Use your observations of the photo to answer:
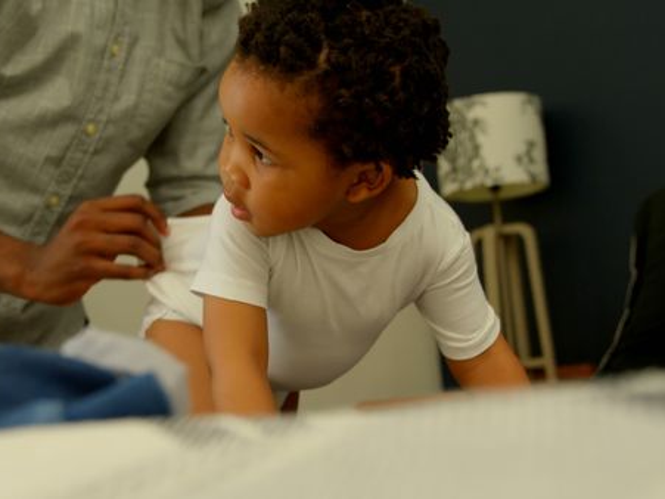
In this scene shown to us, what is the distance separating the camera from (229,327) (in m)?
1.07

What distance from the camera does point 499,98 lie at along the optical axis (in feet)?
9.41

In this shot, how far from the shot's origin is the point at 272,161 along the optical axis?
1020mm

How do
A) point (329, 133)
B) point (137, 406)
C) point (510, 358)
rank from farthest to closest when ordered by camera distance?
point (510, 358), point (329, 133), point (137, 406)

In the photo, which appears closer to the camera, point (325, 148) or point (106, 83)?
point (325, 148)

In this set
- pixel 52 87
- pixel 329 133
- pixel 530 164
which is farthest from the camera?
pixel 530 164

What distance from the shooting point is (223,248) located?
1.11 m

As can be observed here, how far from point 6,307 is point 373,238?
64 cm

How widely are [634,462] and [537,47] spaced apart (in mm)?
3054

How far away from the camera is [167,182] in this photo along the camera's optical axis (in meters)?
1.69

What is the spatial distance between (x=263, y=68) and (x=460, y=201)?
2.38 metres

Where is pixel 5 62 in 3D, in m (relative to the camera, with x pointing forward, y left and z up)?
(1.48, 0.48, 0.27)

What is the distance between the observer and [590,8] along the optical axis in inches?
121

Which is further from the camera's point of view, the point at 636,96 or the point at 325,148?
the point at 636,96

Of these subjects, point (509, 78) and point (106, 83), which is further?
point (509, 78)

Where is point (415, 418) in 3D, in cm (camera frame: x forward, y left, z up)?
(32, -3, -5)

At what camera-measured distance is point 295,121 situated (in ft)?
3.30

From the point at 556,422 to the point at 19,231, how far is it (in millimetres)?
1365

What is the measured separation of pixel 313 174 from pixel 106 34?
0.65m

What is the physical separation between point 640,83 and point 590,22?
246mm

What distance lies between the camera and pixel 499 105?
9.40ft

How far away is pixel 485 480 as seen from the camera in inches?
10.1

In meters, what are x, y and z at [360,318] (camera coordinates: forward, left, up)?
(1.20, -0.03, -0.08)
